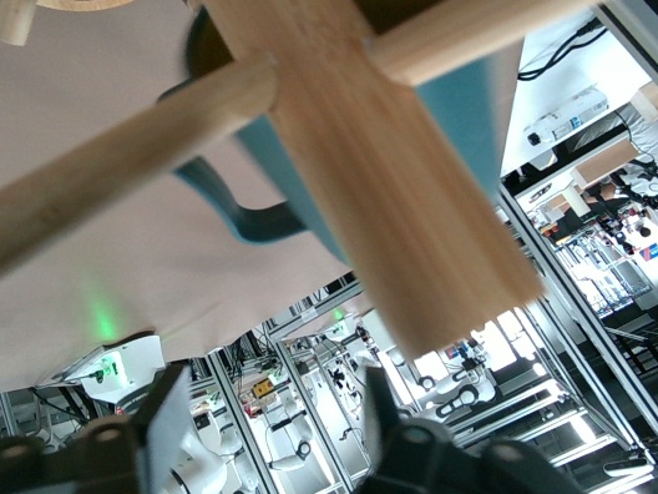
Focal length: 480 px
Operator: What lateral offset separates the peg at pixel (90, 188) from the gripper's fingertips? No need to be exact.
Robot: 2 cm to the left
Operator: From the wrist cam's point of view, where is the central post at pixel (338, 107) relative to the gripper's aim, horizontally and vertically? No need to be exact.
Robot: 2 cm to the right / 9 cm up
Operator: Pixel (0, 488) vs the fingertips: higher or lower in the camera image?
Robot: lower
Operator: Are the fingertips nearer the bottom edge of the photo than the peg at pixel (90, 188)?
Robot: yes
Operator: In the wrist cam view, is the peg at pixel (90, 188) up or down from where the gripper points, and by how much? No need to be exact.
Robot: 8 cm up
